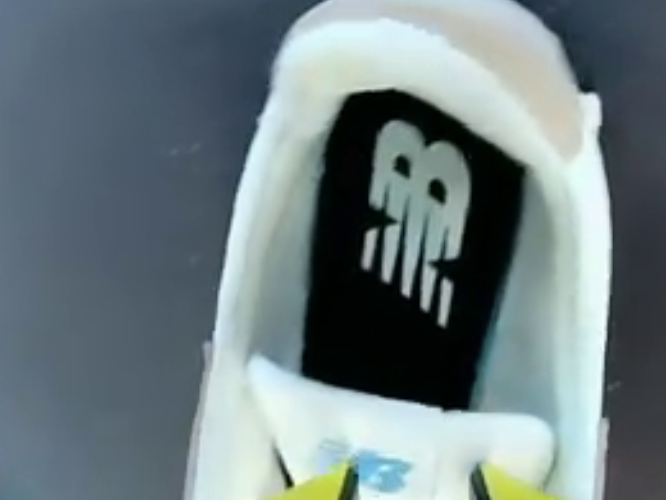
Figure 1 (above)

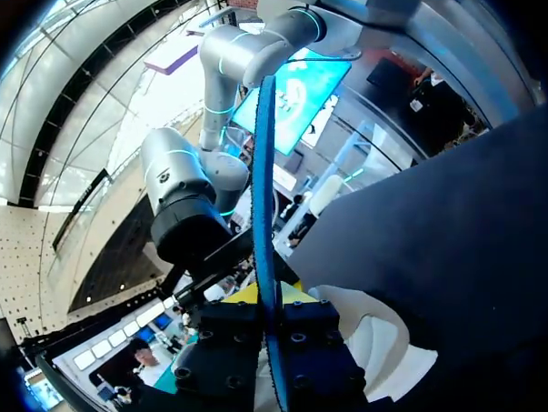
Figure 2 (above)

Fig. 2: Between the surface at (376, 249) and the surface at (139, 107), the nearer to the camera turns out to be the surface at (376, 249).
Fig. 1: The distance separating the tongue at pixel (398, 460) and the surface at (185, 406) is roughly 16.1 centimetres.
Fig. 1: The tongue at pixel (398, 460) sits 10.9 centimetres from the camera.
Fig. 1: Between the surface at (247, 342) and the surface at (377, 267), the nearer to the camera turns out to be the surface at (247, 342).
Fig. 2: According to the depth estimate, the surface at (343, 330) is 9.2 centimetres from the camera.
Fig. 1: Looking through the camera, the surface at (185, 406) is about 24.3 centimetres away.
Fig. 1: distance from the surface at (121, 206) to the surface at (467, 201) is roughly 16.1 centimetres
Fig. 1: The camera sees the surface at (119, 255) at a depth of 24.1 centimetres.
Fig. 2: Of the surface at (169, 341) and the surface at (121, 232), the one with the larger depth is the surface at (121, 232).
